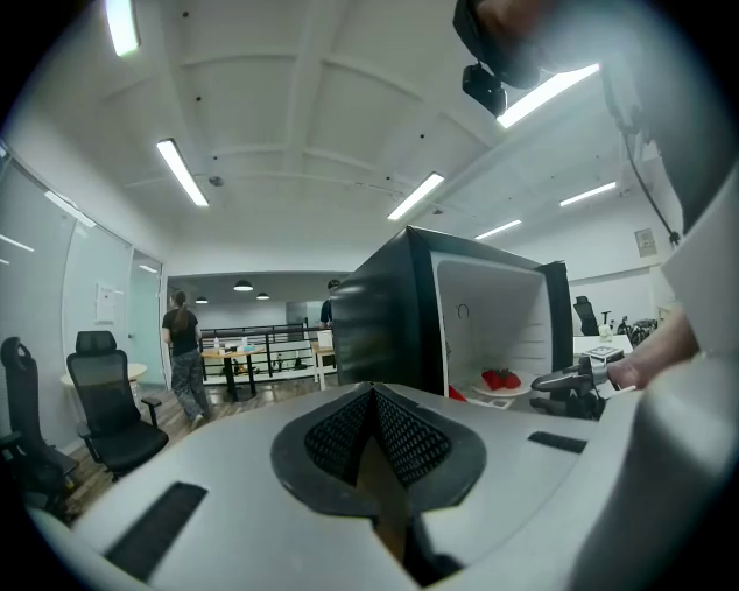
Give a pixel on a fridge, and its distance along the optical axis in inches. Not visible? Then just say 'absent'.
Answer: (381, 310), 7.9 inches
